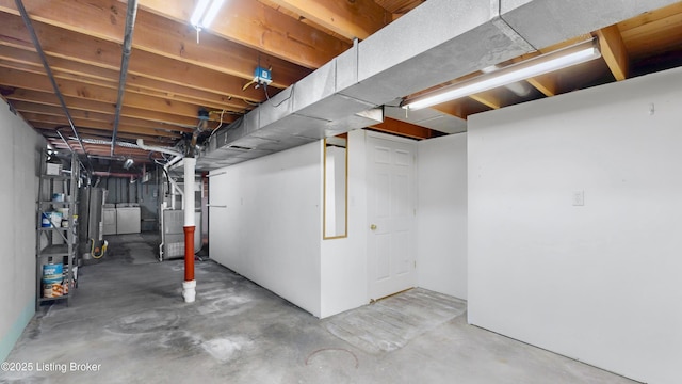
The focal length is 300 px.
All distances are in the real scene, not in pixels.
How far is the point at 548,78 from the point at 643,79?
62cm

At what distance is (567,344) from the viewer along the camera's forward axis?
2662 mm

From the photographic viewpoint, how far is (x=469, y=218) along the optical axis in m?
3.36

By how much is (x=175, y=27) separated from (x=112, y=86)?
1140 millimetres

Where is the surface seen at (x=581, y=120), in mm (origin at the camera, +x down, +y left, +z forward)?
(-629, -2101, 2623)

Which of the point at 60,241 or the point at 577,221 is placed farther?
the point at 60,241

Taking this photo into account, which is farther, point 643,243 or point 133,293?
point 133,293

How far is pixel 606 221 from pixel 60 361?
4.82 m

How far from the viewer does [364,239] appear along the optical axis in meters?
4.03

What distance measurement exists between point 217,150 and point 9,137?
2.03 metres

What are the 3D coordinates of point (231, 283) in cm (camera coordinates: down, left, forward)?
(153, 184, 505)

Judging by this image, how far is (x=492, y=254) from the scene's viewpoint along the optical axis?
3.17m

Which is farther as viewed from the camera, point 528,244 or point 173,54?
point 528,244

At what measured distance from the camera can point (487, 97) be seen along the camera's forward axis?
2953mm

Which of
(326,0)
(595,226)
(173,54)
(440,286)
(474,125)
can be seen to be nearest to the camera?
(326,0)

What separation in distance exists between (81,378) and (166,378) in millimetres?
672

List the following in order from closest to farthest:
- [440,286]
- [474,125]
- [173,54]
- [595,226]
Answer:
[173,54], [595,226], [474,125], [440,286]

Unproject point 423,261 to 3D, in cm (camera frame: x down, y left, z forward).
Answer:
(109, -129, 468)

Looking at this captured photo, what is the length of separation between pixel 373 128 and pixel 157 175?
892 cm

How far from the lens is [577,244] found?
262cm

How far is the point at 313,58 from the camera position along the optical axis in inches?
86.3

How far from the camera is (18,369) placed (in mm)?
2475

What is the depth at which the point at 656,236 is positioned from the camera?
2.26 m
